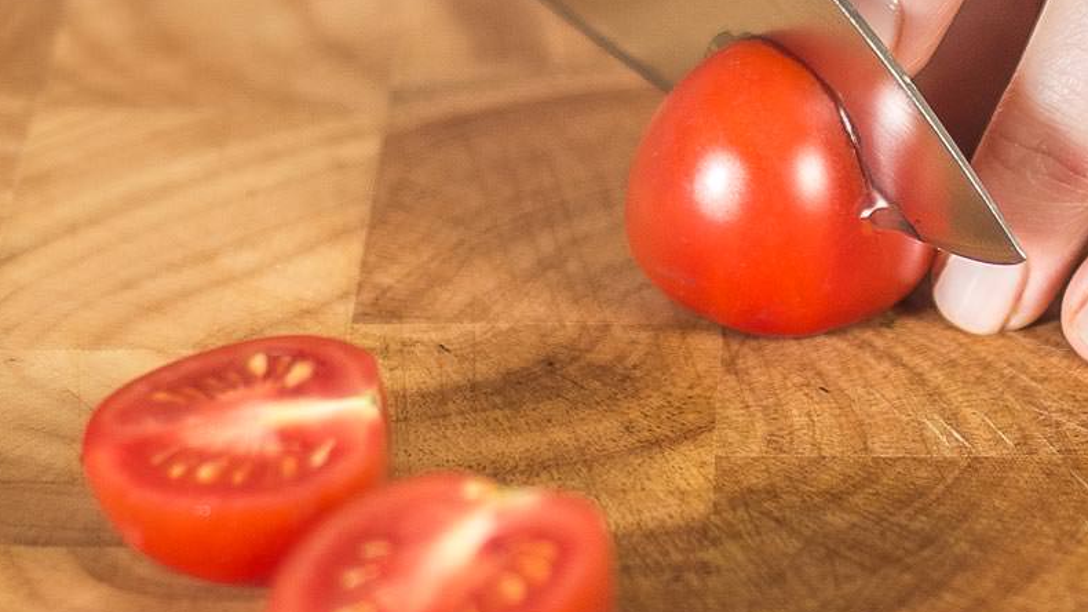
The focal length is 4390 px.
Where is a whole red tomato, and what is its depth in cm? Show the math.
Location: (762, 201)
Edges: (678, 86), (853, 320)
Size in the image = sqrt((853 - 678)**2 + (320 - 86)**2) = 292 px
True size ~ 3.1 cm
Depth = focal length * true size / size in the image = 4390 * 3.1 / 292 = 46.6 cm
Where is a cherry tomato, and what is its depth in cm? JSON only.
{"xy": [444, 608], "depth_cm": 42.3}
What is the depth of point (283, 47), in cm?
52.3
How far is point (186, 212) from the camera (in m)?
0.497
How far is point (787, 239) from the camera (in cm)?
46.4
